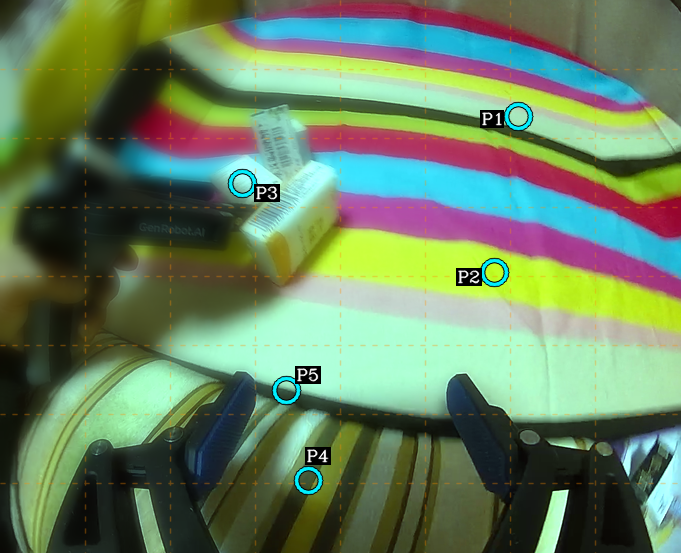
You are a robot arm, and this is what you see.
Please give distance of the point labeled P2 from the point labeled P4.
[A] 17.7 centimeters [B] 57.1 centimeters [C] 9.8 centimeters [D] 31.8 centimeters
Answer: A
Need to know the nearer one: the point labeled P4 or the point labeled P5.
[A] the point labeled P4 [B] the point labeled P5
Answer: A
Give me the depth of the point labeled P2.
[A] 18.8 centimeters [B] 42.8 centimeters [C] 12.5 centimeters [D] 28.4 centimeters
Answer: A
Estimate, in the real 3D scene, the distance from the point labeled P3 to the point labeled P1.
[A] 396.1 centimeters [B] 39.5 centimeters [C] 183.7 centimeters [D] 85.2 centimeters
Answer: B
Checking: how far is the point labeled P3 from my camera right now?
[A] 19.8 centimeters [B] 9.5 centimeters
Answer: A
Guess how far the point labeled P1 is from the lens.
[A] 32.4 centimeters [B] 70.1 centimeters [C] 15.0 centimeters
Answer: A
